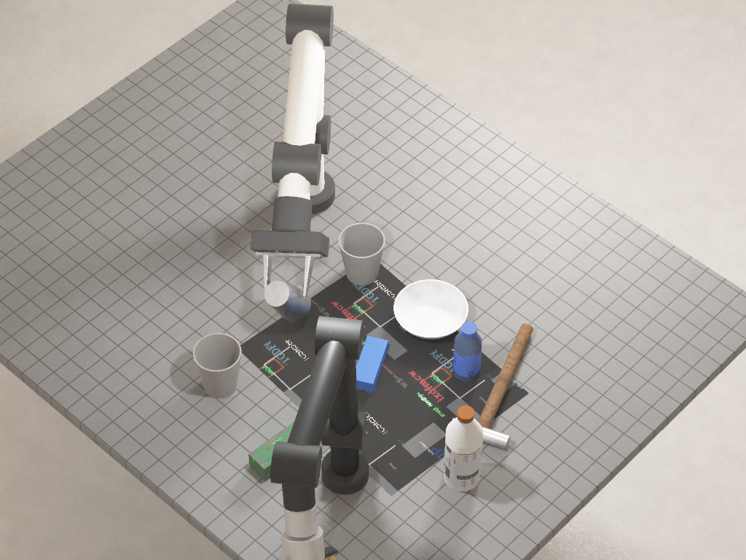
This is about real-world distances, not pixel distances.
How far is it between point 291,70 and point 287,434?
2.288 ft

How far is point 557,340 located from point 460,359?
0.740 ft

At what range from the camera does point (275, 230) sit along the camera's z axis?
350.3 cm

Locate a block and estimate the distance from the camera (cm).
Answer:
[371, 362], 357.6 cm

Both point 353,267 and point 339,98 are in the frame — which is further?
point 339,98

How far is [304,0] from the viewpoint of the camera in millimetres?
5371

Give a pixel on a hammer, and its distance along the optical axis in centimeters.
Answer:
[502,389], 354.0 centimeters

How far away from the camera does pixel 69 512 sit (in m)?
4.278

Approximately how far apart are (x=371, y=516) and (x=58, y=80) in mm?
2201

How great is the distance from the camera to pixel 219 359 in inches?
140.52

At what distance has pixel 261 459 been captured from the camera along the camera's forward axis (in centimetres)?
341.8

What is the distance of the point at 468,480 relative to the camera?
3399mm

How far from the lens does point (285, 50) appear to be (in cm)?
415.8

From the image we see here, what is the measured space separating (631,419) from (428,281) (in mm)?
485

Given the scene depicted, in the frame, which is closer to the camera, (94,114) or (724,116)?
(94,114)

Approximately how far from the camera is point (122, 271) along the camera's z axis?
3755 millimetres

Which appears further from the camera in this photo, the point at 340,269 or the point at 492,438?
the point at 340,269

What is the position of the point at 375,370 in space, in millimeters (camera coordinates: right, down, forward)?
(5, 172, 3564)

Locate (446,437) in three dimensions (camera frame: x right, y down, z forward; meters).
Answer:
(0.131, 0.279, 3.331)
